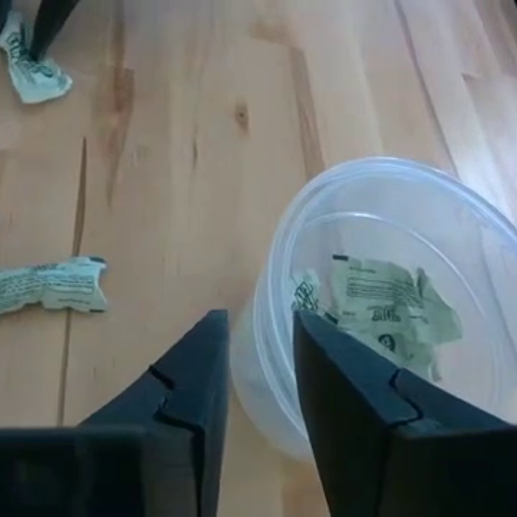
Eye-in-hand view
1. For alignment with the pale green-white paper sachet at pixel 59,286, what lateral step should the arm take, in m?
left 0.076
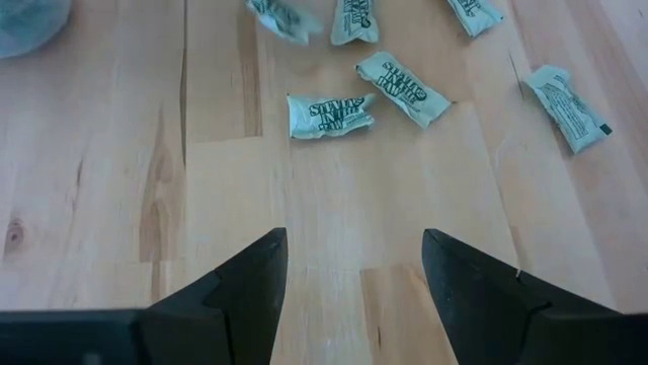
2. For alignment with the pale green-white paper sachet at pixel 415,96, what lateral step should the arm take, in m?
right 0.042
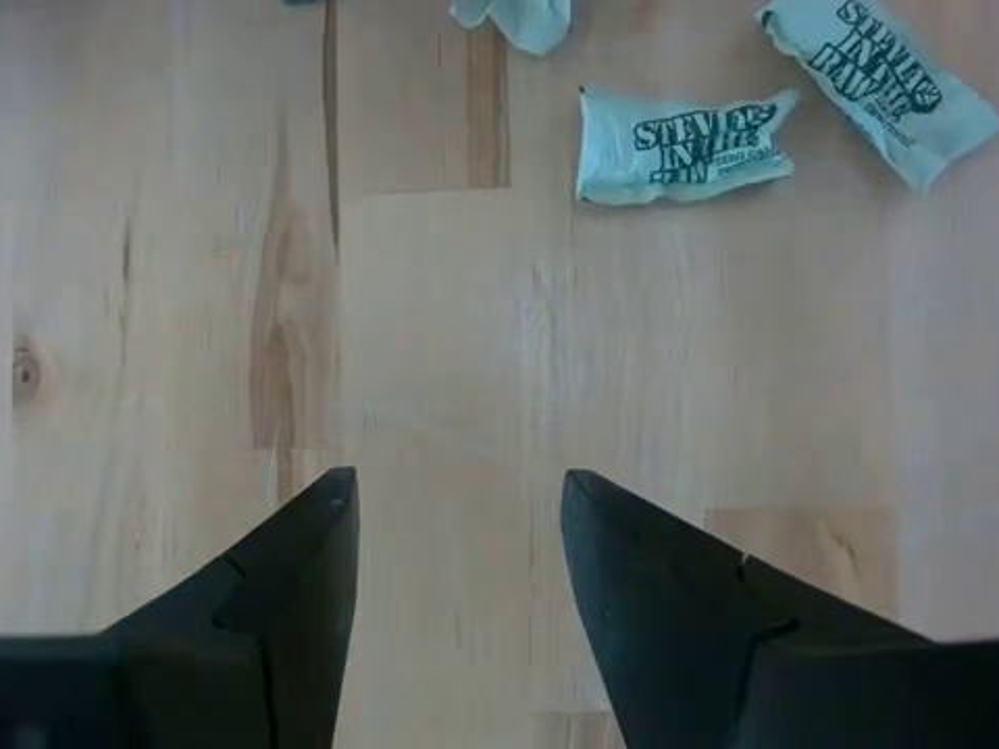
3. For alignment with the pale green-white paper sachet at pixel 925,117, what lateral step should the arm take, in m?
right 0.111
